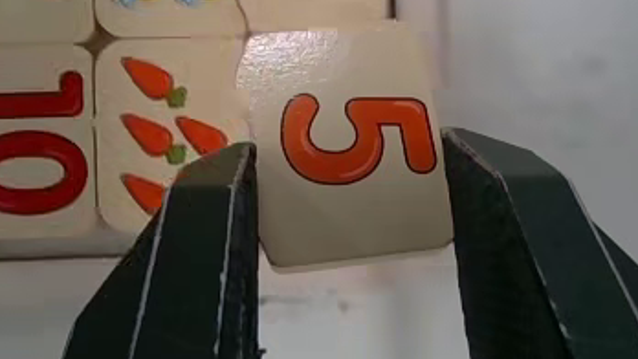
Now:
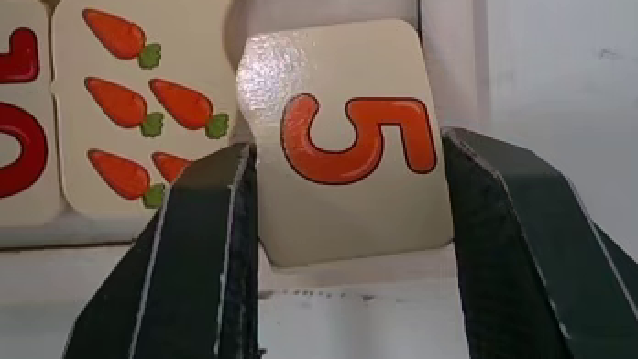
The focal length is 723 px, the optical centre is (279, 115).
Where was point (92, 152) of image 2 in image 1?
[125, 177]
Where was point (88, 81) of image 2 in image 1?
[124, 116]
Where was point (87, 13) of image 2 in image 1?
[125, 61]
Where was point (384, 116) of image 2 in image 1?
moved
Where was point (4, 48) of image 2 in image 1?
[54, 87]
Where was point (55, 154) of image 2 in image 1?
[93, 177]
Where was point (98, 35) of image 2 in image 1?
[133, 79]
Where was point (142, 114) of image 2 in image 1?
[168, 145]
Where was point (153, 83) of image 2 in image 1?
[178, 120]
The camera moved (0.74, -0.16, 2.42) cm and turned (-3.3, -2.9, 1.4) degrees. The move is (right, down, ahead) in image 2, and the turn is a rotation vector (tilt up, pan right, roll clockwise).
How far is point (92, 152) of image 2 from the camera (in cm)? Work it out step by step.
Match in image 1: (125, 177)
Lens distortion: small
Without the rotation = (125, 177) rotated by (3.3, 2.9, -1.4) degrees = (164, 138)
Shift in x = 164 - 92 = 72 px
Pixels from centre = 164 - 279 = -115 px
Depth = (focal length * move right - pixels from centre * move ahead) / shift = (723 * 0.74 - (-115) * 2.42) / 72 = (535.02 - (-278.3)) / 72 = 813.32 / 72 = 11.3 cm
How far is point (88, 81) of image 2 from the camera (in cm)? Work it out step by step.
Match in image 1: (124, 116)
Lens distortion: small
Without the rotation = (124, 116) rotated by (3.3, 2.9, -1.4) degrees = (161, 78)
Shift in x = 161 - 88 = 73 px
Pixels from centre = 161 - 279 = -118 px
Depth = (focal length * move right - pixels from centre * move ahead) / shift = (723 * 0.74 - (-118) * 2.42) / 73 = (535.02 - (-285.56)) / 73 = 820.58 / 73 = 11.2 cm
